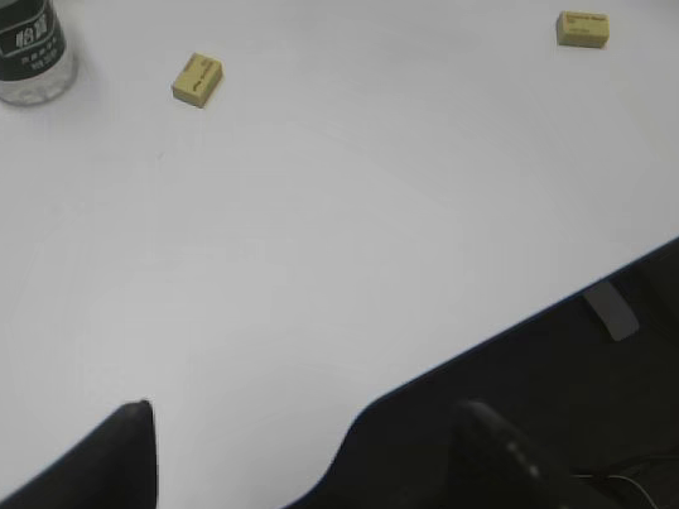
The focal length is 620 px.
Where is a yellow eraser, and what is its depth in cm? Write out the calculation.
Location: (201, 75)
Endpoints: (184, 101), (211, 59)
Size in the image = sqrt((211 - 184)^2 + (101 - 59)^2) = 50 px
Real size: about 3.4 cm
Depth = focal length * real size / size in the image = 620 * 3.4 / 50 = 42.2 cm
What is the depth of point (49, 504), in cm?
8.2
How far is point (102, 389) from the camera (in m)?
0.326
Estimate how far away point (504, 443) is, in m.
0.098
